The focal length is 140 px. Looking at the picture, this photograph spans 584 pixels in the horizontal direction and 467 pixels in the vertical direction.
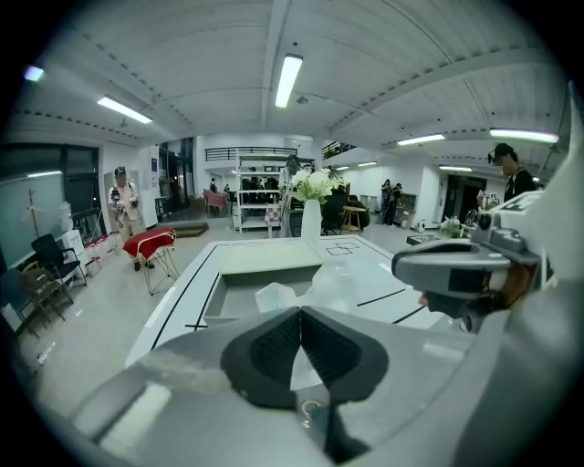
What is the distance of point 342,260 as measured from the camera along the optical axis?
1.539 feet

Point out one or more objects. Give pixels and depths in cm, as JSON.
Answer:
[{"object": "box", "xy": [239, 291], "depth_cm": 29.3}]

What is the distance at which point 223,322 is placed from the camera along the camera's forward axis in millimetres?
171

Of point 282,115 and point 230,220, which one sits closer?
point 282,115

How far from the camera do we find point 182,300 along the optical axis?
25.3cm

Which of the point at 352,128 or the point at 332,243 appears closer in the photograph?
the point at 332,243

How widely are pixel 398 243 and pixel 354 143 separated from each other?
9.344ft

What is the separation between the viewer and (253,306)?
0.871 feet

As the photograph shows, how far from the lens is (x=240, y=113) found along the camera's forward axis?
224.4cm

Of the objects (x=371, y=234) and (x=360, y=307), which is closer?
(x=360, y=307)

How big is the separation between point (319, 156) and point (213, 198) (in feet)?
10.780

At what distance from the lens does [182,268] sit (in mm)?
1629

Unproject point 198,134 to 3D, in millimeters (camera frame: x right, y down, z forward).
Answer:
(-2287, -2459, 2435)

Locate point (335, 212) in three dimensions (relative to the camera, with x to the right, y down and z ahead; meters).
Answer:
(0.734, -0.452, 2.388)

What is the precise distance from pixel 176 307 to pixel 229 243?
38.4 cm

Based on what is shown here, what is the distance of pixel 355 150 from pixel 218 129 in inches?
173.29

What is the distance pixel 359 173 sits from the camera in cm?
514.3

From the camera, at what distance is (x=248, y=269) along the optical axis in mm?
277
